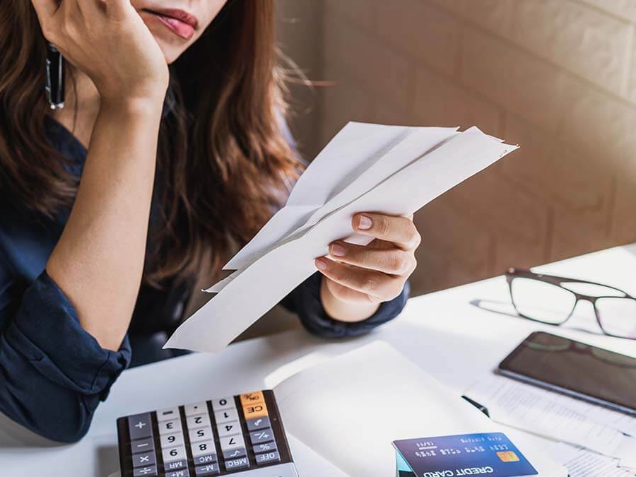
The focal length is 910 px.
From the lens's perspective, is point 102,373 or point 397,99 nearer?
point 102,373

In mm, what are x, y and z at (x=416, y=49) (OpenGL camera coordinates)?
(182, 349, -1693)

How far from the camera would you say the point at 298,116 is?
6.89 feet

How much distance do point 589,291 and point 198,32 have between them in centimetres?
51

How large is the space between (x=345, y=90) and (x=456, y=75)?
17.0 inches

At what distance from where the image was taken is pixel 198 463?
74 centimetres

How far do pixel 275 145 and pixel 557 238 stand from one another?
49 cm

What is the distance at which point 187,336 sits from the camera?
0.78 meters

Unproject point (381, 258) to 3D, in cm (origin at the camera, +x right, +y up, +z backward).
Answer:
(6, -2, -82)

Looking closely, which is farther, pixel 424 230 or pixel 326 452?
pixel 424 230

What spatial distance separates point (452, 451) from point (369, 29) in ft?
4.10

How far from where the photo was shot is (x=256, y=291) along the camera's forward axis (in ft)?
2.52

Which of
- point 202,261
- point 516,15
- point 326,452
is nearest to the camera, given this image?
point 326,452

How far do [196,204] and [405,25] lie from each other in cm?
72

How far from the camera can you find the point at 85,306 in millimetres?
831

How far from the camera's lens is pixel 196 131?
45.9 inches

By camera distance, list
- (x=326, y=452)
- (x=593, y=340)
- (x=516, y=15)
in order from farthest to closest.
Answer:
(x=516, y=15) > (x=593, y=340) > (x=326, y=452)

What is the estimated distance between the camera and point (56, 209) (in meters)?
1.03

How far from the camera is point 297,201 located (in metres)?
0.76

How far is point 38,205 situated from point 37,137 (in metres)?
0.07

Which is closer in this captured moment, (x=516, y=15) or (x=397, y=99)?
(x=516, y=15)

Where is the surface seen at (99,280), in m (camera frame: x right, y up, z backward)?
(-0.20, -0.04, -0.83)

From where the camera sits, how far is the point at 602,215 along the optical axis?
1301 mm
